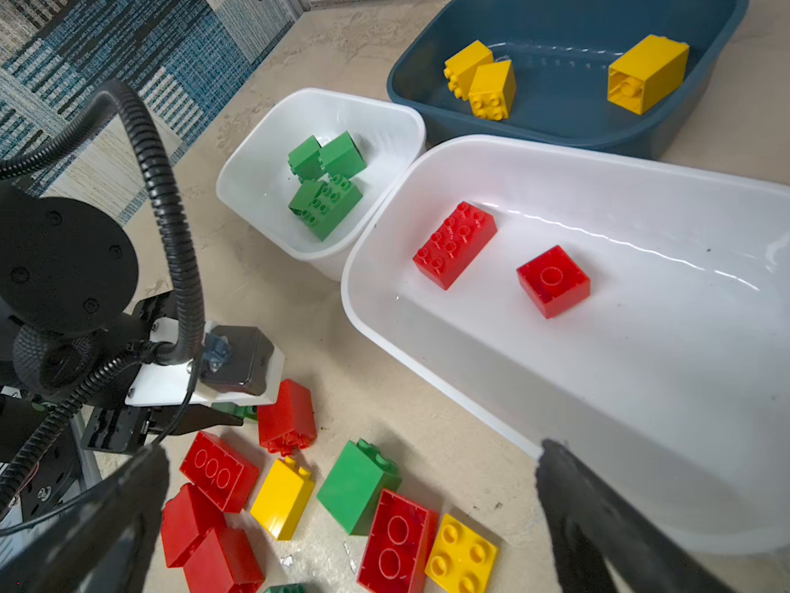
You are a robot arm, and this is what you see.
Going left to right through the image, is the yellow lego @ x=647, y=73 the first of the yellow lego @ x=647, y=73 and the long green brick @ x=365, y=474 you would count?
no
Reading the objects left to right like words in a sentence, does the yellow lego @ x=647, y=73 come before or after the long green brick @ x=365, y=474?
after
